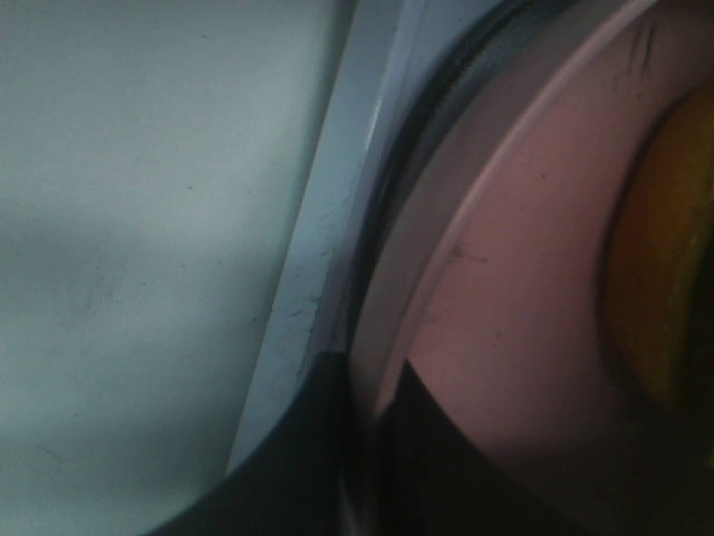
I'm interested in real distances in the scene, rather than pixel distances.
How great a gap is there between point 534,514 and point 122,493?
0.183 m

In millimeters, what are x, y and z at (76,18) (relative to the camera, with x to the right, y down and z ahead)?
(-83, -68, 167)

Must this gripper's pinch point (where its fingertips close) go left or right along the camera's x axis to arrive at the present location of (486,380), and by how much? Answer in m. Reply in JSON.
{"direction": "right", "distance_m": 0.028}

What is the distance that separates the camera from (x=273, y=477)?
0.072 m

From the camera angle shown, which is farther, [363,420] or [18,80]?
[18,80]

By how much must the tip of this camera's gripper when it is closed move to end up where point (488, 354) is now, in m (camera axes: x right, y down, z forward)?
(0.028, -0.008, 0.001)

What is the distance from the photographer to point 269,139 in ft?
0.685

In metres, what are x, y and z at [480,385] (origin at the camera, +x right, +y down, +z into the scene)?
(0.027, 0.030, 0.123)

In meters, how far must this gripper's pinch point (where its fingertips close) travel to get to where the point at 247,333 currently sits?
0.107

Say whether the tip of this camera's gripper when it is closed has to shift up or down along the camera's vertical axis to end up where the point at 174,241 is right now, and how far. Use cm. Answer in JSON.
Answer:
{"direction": "up", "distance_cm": 3.3}

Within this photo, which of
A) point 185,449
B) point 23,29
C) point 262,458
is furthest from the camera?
point 185,449

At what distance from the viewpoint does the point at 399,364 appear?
9.2 cm

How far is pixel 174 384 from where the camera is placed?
8.10 inches

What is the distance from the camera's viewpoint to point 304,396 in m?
0.095

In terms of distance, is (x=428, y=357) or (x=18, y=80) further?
(x=18, y=80)

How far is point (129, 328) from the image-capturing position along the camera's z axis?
0.193 m

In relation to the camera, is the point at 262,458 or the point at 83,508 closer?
the point at 262,458

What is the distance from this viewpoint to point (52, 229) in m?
0.173

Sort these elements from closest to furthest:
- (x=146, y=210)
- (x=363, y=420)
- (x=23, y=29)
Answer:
(x=363, y=420)
(x=23, y=29)
(x=146, y=210)

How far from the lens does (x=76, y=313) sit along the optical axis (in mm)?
182

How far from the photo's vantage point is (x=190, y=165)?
19.4cm

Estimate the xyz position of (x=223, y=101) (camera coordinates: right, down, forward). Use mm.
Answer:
(-47, -51, 196)

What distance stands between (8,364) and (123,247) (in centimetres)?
4.8

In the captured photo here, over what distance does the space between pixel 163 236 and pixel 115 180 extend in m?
0.024

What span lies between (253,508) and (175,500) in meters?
0.174

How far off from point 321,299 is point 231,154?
0.064 m
